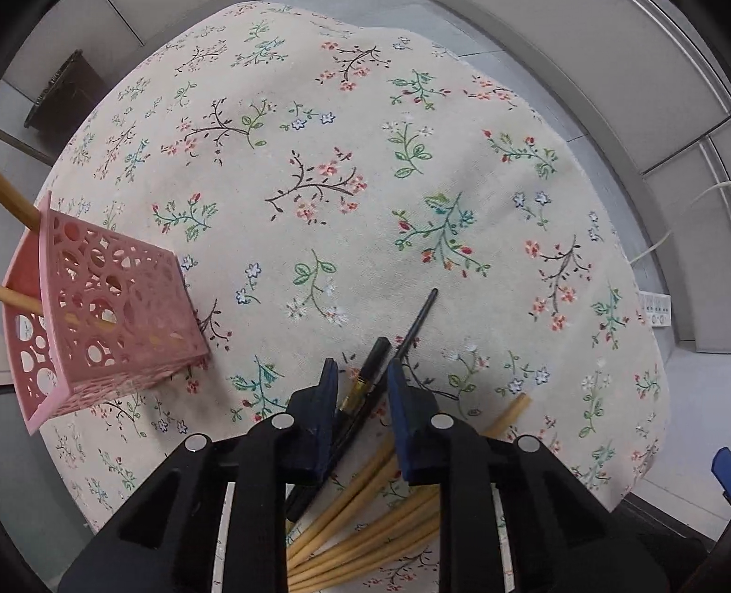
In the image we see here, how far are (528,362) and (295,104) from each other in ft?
0.696

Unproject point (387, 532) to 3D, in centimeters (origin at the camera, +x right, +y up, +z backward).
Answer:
(1.3, -14.1, -12.6)

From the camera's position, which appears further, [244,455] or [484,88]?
[484,88]

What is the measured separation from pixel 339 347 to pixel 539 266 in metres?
0.120

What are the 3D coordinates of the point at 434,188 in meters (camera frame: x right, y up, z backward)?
(0.037, 0.059, -0.143)

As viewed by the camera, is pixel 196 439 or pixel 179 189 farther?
pixel 179 189

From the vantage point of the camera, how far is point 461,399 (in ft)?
0.448

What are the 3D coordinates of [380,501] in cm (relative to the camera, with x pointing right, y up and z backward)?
(0.8, -11.7, -13.2)

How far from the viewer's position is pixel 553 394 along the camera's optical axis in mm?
134

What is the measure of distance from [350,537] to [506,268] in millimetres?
185

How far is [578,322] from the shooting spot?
136 mm

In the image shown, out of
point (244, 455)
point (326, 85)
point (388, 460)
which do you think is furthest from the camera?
point (326, 85)

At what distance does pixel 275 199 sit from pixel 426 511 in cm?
19.9

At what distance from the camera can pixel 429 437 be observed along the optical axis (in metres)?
0.074

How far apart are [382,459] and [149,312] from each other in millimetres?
137

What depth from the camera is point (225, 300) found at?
14.5 centimetres

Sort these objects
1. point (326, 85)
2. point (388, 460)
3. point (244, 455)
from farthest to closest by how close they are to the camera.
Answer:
point (326, 85) → point (388, 460) → point (244, 455)

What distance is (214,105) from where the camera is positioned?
149 mm

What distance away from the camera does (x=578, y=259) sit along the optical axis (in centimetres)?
13.9

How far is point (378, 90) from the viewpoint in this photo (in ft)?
0.505

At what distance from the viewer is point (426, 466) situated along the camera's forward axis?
0.066m

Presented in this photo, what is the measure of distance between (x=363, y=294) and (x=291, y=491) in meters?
0.121

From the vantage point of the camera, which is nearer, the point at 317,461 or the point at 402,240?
the point at 317,461
